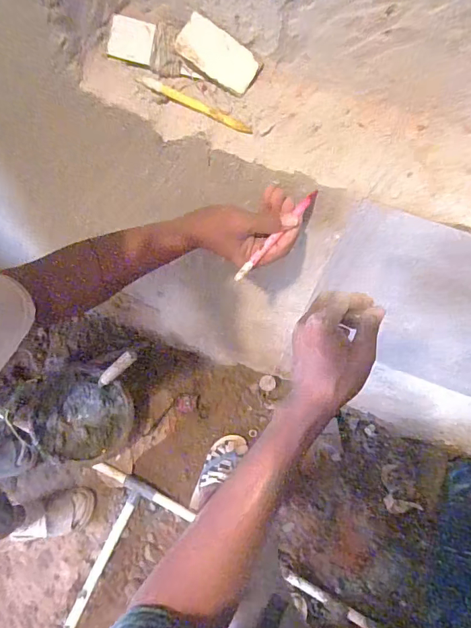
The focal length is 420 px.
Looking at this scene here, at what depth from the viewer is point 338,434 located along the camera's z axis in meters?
1.34

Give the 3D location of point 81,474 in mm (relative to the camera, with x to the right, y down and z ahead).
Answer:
(-441, 461, 1204)

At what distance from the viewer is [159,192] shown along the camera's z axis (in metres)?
0.58

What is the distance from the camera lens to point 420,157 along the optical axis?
1.535 feet

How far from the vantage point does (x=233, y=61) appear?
1.581 ft

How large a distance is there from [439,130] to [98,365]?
40.89 inches

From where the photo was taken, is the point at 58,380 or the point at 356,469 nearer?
the point at 58,380

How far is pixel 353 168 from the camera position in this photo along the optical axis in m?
0.47

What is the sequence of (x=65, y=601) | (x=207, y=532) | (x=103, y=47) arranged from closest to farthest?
1. (x=207, y=532)
2. (x=103, y=47)
3. (x=65, y=601)

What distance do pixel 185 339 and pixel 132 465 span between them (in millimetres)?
416

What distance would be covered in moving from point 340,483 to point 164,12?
127.6cm

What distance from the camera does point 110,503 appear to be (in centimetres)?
122.7

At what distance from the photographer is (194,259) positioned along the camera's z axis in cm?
123.6

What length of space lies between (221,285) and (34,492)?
80.0 centimetres

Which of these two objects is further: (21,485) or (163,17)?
(21,485)

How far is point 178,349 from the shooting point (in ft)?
4.32

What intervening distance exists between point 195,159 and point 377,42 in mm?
228

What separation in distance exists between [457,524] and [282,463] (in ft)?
3.46

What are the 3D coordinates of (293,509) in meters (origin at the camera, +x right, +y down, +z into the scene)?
(0.174, 0.593, 1.271)

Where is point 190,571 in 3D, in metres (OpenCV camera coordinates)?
(-0.038, 0.215, 0.350)

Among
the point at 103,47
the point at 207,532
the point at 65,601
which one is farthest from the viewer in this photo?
the point at 65,601

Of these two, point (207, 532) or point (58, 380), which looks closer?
point (207, 532)

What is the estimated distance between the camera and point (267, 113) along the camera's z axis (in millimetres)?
481
